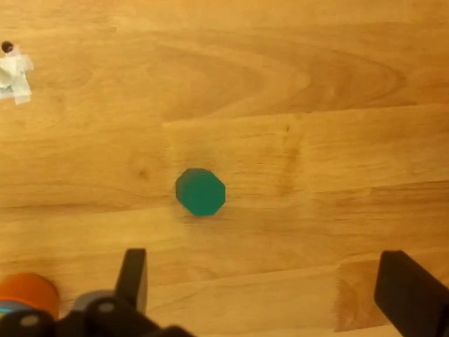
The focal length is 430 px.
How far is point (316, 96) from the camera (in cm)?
39.9
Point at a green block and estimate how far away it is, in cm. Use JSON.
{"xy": [201, 193], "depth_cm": 36.1}
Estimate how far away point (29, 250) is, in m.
0.386
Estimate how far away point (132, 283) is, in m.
0.130
